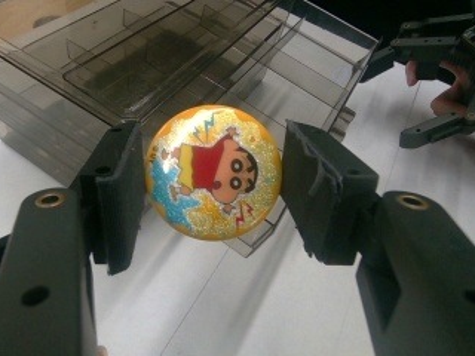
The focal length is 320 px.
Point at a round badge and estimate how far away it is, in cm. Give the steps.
Pixel: (214, 159)
Edges: (146, 172), (281, 172)
Apparent size = 281 - 146 = 135 px
Real size ~ 3.9 cm
Distance = focal length * real size / apparent size = 320 * 3.9 / 135 = 9.2 cm
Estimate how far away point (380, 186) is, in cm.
30.1
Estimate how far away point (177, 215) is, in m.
0.090
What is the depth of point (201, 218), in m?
0.090
